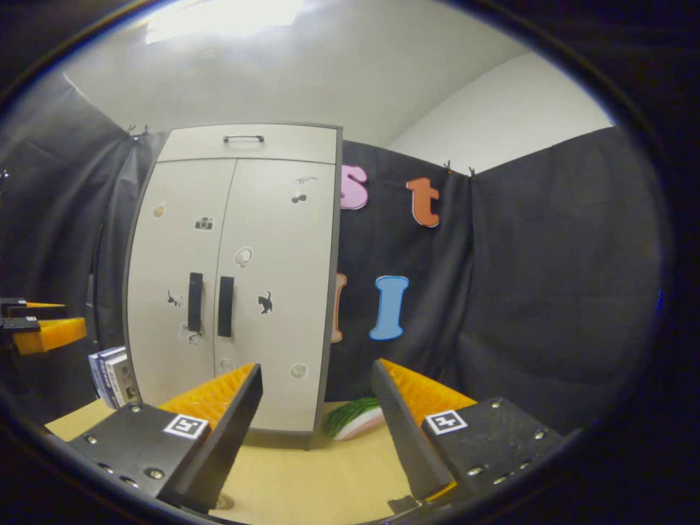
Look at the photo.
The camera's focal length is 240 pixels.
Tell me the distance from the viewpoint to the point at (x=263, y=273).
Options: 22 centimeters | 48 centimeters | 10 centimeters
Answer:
48 centimeters
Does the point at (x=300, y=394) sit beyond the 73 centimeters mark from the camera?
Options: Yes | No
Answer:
No
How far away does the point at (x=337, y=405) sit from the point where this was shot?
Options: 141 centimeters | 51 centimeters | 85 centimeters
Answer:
85 centimeters
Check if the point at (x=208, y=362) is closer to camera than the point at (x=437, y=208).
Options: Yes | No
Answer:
Yes
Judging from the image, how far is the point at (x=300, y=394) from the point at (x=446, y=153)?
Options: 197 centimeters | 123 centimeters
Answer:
197 centimeters
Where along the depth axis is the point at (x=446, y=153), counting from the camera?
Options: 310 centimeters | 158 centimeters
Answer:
158 centimeters
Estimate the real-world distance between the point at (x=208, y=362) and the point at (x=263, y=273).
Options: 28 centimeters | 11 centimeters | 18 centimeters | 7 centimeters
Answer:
28 centimeters
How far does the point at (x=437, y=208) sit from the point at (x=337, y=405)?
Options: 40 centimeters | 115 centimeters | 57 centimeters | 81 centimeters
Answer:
115 centimeters
